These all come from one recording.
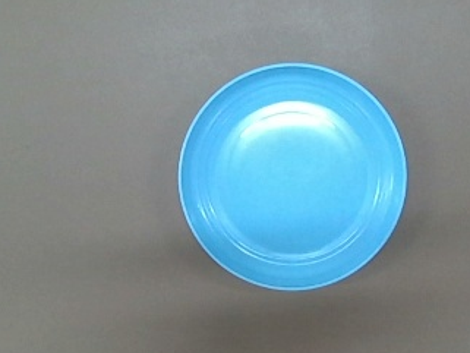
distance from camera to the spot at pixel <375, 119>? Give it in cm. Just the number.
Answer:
48.7
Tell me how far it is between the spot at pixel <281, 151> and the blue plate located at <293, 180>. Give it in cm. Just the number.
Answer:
2.8
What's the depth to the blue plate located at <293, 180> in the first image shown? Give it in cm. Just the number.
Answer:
50.8
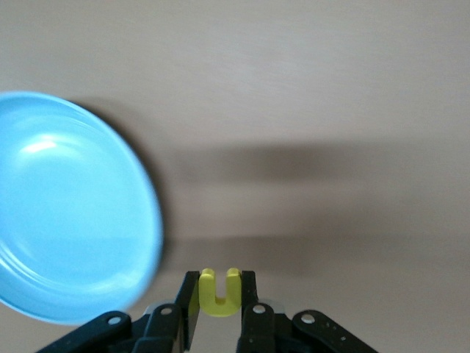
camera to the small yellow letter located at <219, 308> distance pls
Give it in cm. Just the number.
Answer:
14.8
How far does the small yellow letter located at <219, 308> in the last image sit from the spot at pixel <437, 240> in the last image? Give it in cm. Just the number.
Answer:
17.7
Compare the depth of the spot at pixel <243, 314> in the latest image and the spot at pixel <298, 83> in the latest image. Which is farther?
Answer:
spot at pixel <298, 83> in the latest image
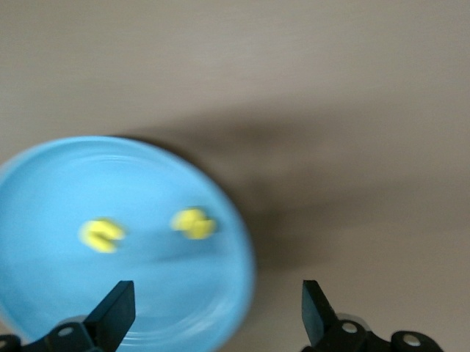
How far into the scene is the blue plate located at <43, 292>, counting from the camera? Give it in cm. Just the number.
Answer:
22.9
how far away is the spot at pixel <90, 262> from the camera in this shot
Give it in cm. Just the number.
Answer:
22.5
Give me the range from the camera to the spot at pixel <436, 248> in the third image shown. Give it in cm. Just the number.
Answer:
22.2
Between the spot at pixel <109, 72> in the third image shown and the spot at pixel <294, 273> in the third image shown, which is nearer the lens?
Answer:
spot at pixel <109, 72> in the third image shown
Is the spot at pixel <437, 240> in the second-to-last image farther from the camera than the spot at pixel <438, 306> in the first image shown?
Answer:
No.
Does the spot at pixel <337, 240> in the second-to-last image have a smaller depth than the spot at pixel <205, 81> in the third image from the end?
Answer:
Yes.
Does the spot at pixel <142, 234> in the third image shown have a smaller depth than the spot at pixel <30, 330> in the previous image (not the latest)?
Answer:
Yes.
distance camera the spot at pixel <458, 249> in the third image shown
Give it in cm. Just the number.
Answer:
22.2
